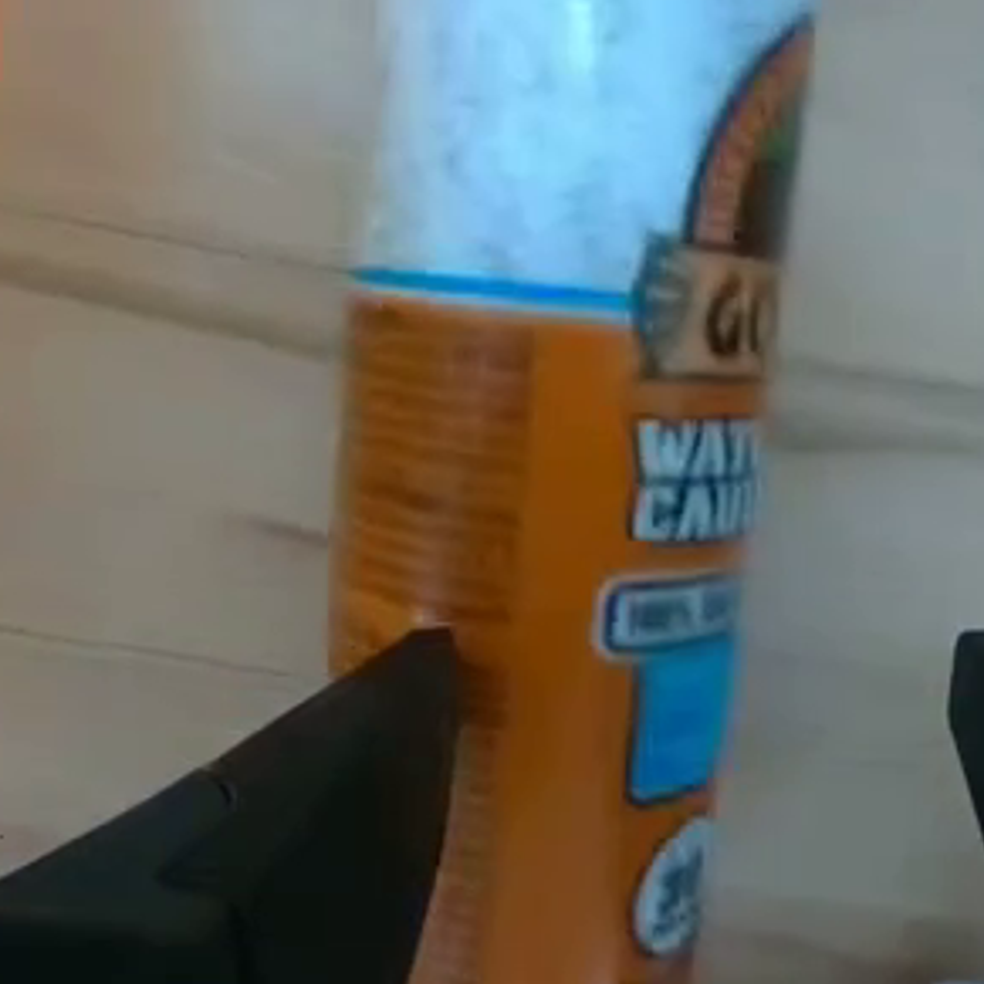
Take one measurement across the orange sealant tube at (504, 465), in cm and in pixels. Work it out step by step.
True span ≈ 4.4 cm
Edge pixels: (345, 453), (756, 484)
Span in pixels = √((756 − 345)² + (484 − 453)²) = 412 px
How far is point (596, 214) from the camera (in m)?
0.103
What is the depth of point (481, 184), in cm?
10.3
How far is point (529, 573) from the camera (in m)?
0.108
